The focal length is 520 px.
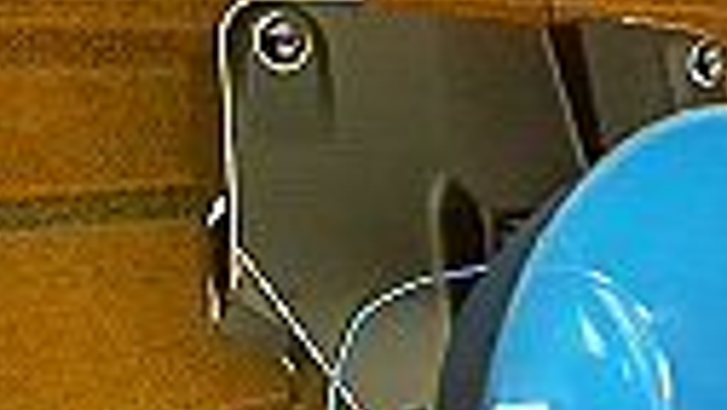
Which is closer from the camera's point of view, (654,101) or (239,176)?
(239,176)

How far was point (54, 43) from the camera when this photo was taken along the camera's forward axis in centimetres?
69.1

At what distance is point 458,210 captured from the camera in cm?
49.1

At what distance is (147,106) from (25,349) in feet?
1.159

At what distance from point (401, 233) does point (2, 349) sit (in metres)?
0.538

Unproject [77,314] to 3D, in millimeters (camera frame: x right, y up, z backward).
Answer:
(-375, -144, -669)

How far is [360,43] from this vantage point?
1.672ft

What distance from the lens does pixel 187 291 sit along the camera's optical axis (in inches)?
28.06

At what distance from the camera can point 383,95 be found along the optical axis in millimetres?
505

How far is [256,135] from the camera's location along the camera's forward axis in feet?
1.513

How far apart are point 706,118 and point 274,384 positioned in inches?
27.61

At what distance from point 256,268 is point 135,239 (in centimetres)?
35.1

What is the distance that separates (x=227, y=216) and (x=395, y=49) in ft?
0.769

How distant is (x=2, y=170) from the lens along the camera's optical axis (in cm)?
65.8

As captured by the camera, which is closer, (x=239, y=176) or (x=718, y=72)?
(x=239, y=176)

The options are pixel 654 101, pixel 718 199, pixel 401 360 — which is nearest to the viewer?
pixel 718 199

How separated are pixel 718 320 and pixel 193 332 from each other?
65.6 cm

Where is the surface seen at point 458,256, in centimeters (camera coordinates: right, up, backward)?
(8.7, -4.8, -48.6)

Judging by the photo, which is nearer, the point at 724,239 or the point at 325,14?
the point at 724,239

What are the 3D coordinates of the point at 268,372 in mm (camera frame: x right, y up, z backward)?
(-136, -238, -738)

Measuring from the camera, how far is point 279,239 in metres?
0.439

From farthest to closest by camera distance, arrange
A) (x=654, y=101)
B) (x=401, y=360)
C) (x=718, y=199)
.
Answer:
(x=654, y=101)
(x=401, y=360)
(x=718, y=199)

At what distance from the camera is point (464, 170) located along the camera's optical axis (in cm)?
53.0
